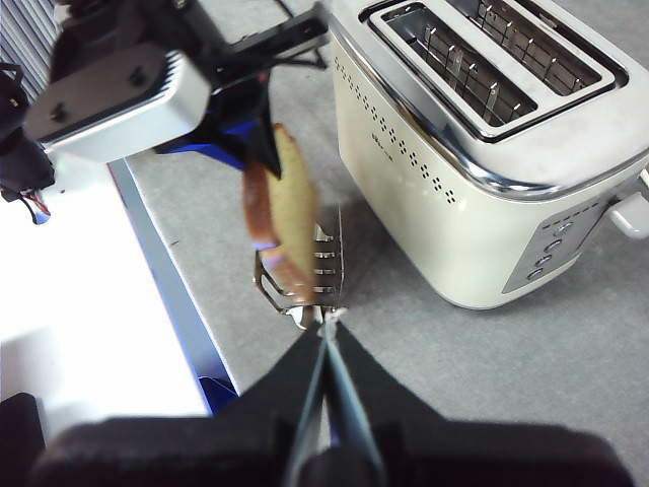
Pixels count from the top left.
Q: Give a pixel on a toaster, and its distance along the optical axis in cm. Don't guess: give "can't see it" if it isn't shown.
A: x=456, y=203, 29.5 centimetres
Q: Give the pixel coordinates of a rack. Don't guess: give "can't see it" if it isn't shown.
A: x=325, y=259
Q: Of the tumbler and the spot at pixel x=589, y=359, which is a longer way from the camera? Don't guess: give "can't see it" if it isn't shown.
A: can't see it
